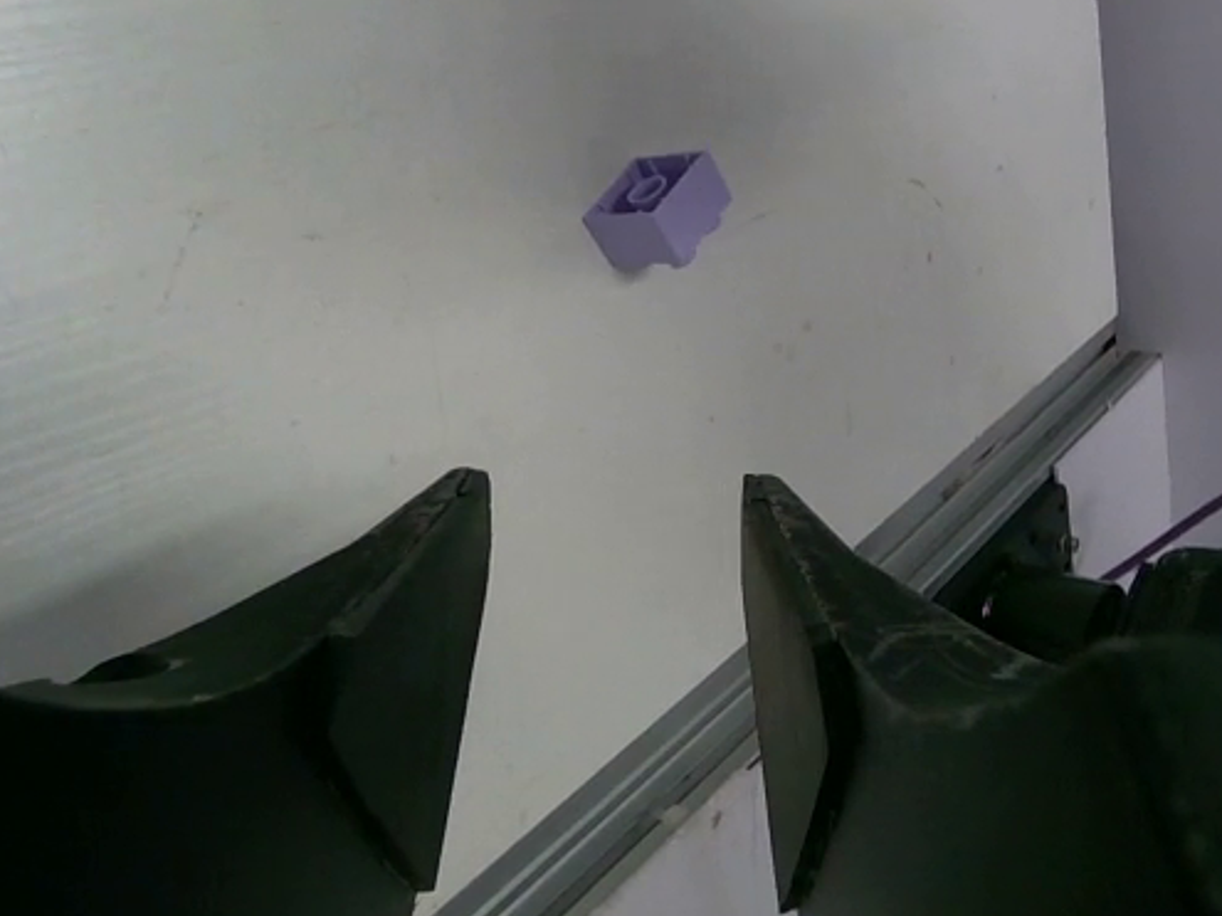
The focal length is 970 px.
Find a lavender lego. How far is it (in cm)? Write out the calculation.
Location: (670, 201)
Edges: (613, 265), (710, 156)
Apparent span = sqrt((710 - 613)^2 + (265 - 156)^2) = 146 px
True span ≈ 4.5 cm
Depth = focal length * true span / apparent span = 970 * 4.5 / 146 = 29.9 cm
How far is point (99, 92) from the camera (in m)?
0.20
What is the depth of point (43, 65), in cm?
19.6
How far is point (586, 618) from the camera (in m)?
0.32
